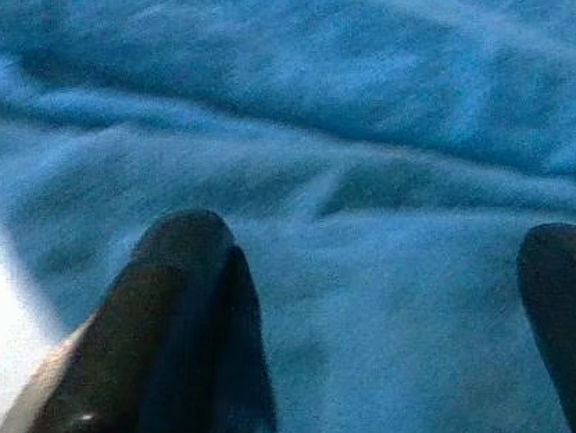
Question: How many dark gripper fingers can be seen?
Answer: Two dark gripper fingers can be seen.

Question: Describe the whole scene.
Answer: Wrinkled blue fabric fills most of the view, with creases running across it. Dark, rounded gripper fingers reach in from the bottom and the right edge. A bright white area shows at the lower left.

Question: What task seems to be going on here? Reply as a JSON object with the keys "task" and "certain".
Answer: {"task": "handling or approaching a piece of fabric", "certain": false}

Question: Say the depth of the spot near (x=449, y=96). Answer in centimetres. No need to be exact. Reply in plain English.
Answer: The depth is 14 centimeters.

